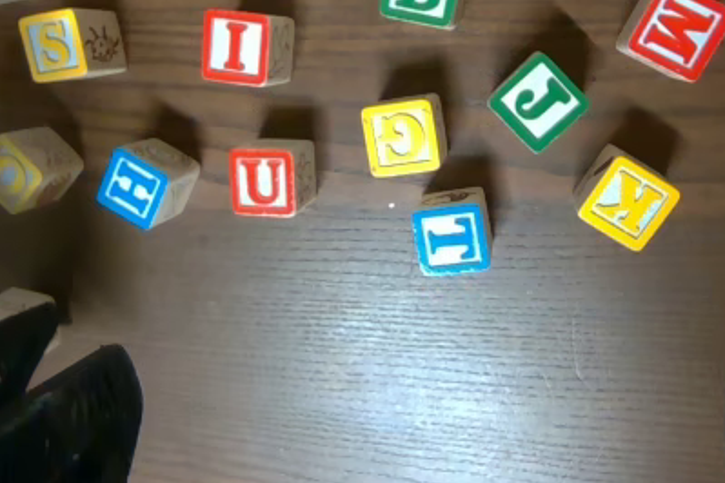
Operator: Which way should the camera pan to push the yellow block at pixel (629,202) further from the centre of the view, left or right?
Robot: left
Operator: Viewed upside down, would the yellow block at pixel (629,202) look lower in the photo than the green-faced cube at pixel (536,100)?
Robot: no
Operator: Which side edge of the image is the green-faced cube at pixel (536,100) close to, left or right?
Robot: right
